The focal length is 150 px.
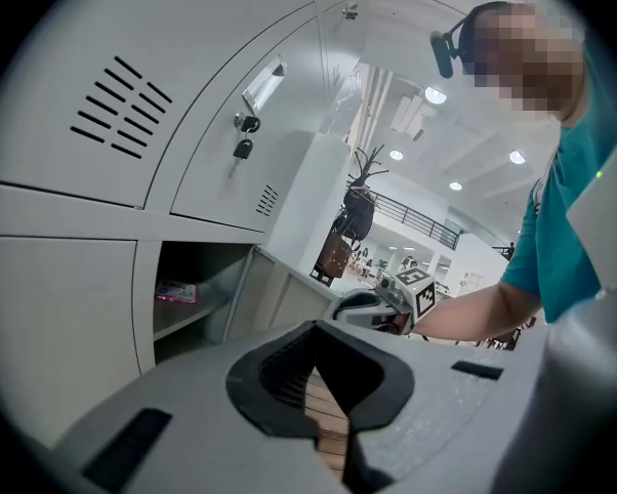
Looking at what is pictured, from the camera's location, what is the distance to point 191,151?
12.4cm

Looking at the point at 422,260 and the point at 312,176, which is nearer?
the point at 312,176

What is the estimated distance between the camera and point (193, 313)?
309 mm

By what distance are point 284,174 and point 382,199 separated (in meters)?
6.112

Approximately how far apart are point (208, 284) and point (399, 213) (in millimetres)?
6322

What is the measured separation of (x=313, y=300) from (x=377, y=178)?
6317 mm

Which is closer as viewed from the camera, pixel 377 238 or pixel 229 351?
pixel 229 351

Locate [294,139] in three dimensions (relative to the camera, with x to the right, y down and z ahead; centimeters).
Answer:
(-3.2, -24.7, 31.2)

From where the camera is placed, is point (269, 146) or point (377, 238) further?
point (377, 238)

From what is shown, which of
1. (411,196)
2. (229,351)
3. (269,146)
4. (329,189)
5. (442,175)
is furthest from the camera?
(411,196)

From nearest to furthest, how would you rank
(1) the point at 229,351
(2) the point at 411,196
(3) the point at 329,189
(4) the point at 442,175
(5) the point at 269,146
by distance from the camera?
(1) the point at 229,351
(5) the point at 269,146
(3) the point at 329,189
(4) the point at 442,175
(2) the point at 411,196

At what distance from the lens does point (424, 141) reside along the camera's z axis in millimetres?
3210

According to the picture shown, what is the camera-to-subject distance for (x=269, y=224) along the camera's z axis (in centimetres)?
39.0

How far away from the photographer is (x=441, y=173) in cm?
382.7

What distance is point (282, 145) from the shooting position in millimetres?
280

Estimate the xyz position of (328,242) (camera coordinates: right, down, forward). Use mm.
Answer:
(150, -35, 1156)

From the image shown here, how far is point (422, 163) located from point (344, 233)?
5.029 meters

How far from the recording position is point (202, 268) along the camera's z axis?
44.2 centimetres

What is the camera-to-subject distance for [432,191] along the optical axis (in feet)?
15.847

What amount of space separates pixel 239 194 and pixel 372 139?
561.5 centimetres

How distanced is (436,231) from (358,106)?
20.570ft

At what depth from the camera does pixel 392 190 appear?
17.239ft

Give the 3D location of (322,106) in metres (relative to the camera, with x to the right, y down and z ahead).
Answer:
(0.038, -0.398, 0.343)
